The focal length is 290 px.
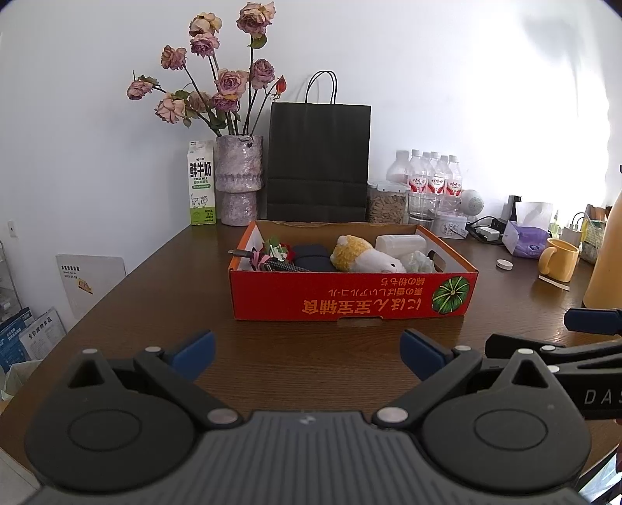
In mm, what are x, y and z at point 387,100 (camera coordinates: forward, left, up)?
(730, -229, 462)

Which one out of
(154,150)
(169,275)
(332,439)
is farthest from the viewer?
(154,150)

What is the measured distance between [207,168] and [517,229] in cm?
85.4

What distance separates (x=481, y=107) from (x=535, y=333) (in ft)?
2.434

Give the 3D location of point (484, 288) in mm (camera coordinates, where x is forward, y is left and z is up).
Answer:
(464, -325, -52)

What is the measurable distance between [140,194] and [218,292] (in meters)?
0.650

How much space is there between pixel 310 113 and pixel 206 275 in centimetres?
47.3

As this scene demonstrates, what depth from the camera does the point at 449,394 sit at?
0.223ft

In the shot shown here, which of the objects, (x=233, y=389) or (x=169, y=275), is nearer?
(x=233, y=389)

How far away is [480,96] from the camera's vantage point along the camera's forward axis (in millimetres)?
697

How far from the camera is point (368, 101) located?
0.733 metres

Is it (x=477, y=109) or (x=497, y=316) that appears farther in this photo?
(x=477, y=109)

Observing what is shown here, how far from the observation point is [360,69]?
2.278 ft

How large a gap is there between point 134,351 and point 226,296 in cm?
16.7

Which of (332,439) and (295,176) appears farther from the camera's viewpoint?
(295,176)

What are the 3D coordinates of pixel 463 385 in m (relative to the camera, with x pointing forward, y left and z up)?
(0.074, -0.047, -0.039)

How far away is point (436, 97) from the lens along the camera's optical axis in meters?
0.714

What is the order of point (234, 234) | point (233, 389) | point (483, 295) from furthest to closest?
point (234, 234) > point (483, 295) > point (233, 389)

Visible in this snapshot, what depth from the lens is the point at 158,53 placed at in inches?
26.10

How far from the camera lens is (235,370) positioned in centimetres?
28.2

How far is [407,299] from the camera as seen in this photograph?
1.180ft

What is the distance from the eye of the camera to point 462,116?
0.731 metres

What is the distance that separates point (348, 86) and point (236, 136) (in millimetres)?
354
